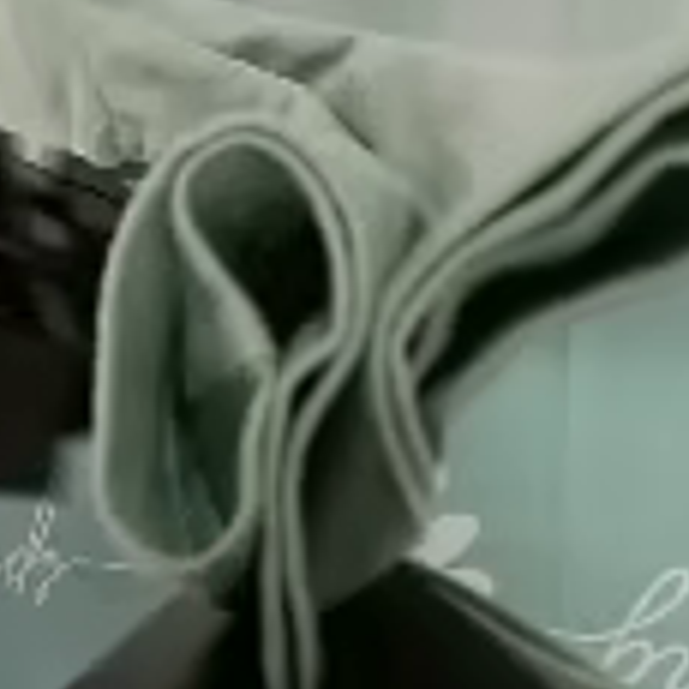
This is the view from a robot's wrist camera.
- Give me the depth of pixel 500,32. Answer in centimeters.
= 43.2
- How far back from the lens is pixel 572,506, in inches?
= 16.5
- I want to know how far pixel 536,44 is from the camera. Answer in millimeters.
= 426
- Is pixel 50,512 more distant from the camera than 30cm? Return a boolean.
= True
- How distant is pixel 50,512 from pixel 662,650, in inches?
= 9.6
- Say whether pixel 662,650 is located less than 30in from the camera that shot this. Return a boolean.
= True
